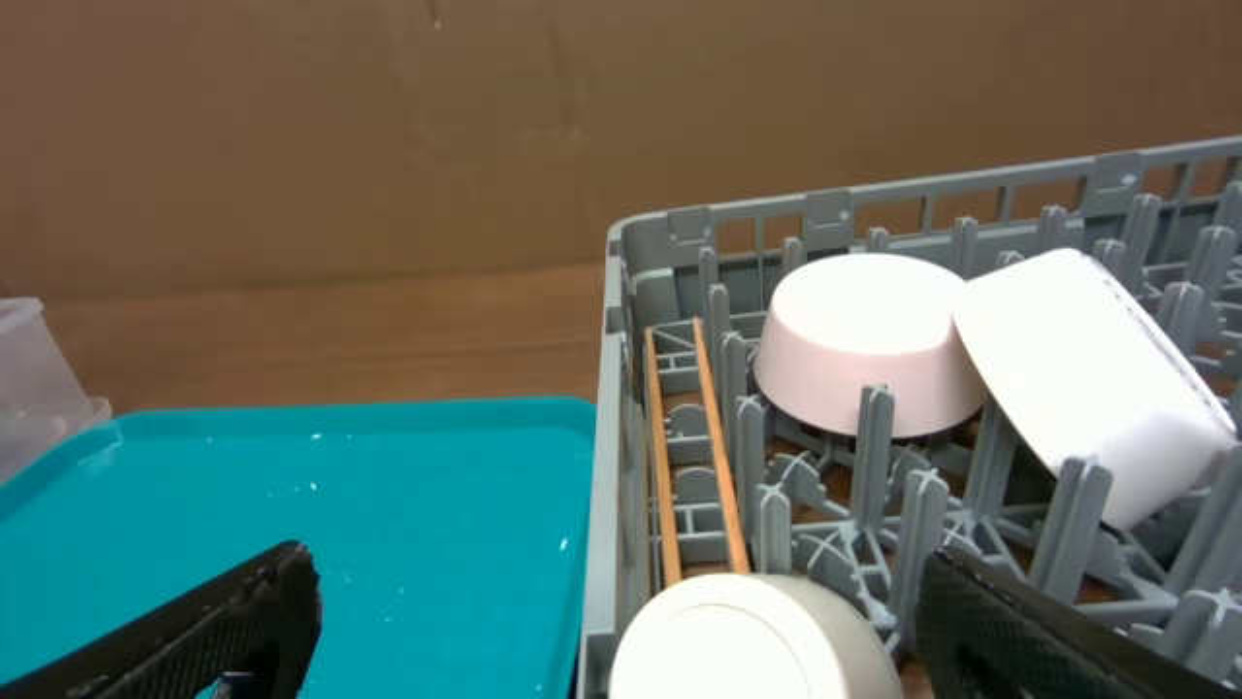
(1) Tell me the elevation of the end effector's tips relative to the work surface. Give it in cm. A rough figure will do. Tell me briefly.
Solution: I'd estimate 18 cm.
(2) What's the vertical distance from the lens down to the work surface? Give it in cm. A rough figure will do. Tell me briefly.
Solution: It's 25 cm up.
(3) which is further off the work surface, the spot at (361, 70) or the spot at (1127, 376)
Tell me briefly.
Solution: It's the spot at (361, 70).
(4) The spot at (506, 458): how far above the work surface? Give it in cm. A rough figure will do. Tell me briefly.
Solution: Its height is 0 cm.
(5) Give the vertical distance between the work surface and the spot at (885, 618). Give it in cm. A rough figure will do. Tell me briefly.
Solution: Its height is 2 cm.
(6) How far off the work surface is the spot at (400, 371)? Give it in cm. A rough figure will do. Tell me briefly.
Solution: It's 0 cm up.
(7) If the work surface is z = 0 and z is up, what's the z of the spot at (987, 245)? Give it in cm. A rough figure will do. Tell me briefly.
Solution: It's 6 cm up.
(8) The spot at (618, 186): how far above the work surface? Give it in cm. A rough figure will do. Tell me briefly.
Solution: It's 7 cm up.
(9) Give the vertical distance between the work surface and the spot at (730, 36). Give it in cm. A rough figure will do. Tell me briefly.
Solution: It's 19 cm up.
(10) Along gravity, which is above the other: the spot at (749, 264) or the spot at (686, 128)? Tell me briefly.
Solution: It's the spot at (686, 128).
